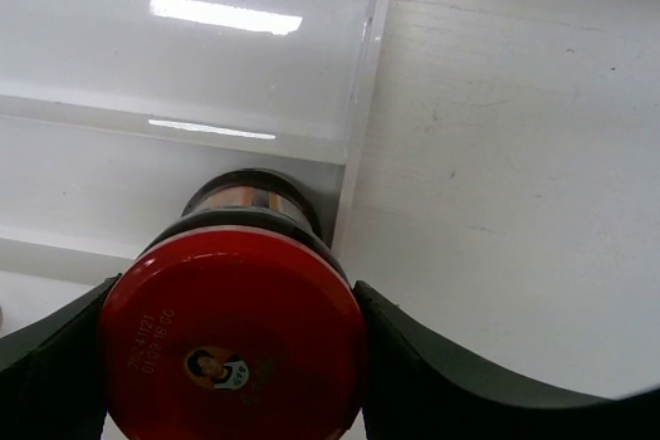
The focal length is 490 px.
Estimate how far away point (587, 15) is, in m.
0.199
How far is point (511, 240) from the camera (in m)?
0.242
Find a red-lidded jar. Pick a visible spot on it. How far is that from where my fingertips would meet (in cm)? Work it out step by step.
Where the fingertips would meet: at (238, 290), depth ≈ 14.9 cm
Red-lidded jar: at (235, 350), depth ≈ 11.2 cm
Ahead = object depth − fingertip depth = 11.2 − 14.9 = -3.7 cm
Right of the fingertips ≈ 0.1 cm
Down from the fingertips ≈ 1.0 cm
Distance = √(ahead² + right² + down²) = √((-3.7)² + 0.1² + 1.0²) = 3.8 cm
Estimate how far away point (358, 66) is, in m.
0.214
